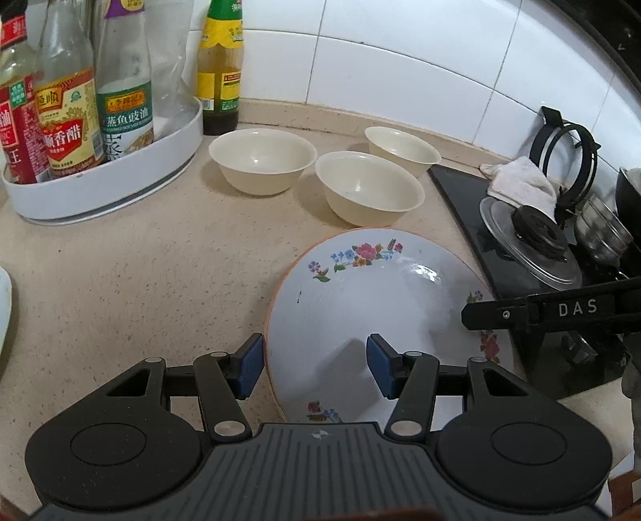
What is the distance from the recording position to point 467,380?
0.268ft

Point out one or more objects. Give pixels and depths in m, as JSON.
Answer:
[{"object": "cloth", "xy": [521, 180], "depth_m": 0.450}, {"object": "dark bottle", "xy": [220, 80], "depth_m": 0.339}, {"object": "floral plate", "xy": [384, 289], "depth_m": 0.192}]

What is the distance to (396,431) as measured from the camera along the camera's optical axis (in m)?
0.058

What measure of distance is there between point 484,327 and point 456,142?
0.453m

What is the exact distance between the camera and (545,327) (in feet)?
0.365

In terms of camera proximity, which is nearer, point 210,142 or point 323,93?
point 210,142

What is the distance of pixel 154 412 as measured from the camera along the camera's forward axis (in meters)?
0.060

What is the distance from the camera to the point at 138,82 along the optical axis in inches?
8.09

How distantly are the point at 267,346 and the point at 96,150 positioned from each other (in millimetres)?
257

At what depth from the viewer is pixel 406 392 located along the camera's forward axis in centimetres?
7.6

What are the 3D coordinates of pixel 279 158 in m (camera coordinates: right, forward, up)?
(-0.049, 0.342, 0.135)

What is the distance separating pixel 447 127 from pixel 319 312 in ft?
1.594

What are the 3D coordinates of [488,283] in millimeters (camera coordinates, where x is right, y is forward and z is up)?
(179, 281, -14)

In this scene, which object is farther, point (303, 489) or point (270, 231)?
point (270, 231)

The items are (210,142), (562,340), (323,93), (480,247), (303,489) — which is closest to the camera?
(303,489)

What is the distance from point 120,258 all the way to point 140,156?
10.3 cm

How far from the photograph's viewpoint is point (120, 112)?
0.212 metres

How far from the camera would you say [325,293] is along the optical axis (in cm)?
17.6
